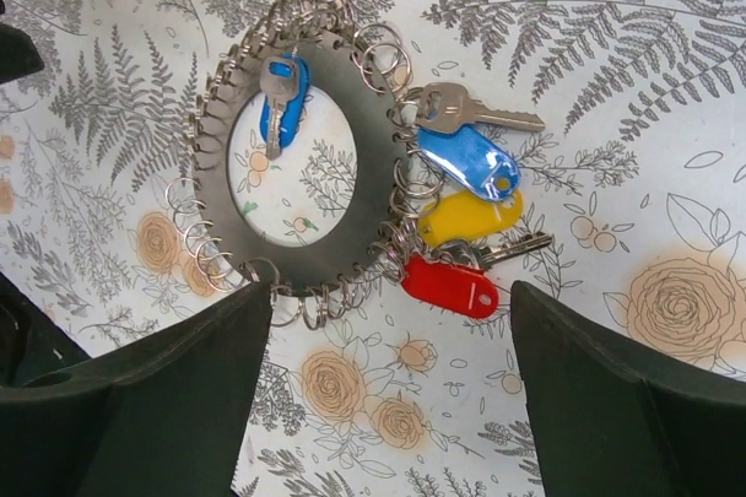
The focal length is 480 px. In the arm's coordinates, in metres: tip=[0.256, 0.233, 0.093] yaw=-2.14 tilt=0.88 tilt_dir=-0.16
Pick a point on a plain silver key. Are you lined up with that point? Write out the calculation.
Plain silver key: at (471, 112)
Spot straight below the gripper: (464, 260)
Offset right in the image ≈ 0.005 m
Offset up in the image ≈ 0.065 m
Image right, in the arm's axes = (cos(yaw), sin(yaw)) = (cos(-2.14), sin(-2.14)) = (-0.539, -0.842)
Image up, in the arm's axes = (-sin(yaw), cos(yaw)) = (0.842, -0.539)
Move = offset right × image right + offset up × image up = 0.005 × (-0.539, -0.842) + 0.065 × (0.842, -0.539) = (0.052, -0.039) m
Target = tip + move = (0.256, 0.233) + (0.052, -0.039) = (0.308, 0.194) m
Length of the move = √(0.052² + (-0.039)²) = 0.065 m
Lined up (within 0.02 m)? 0.065 ≥ 0.02, so no
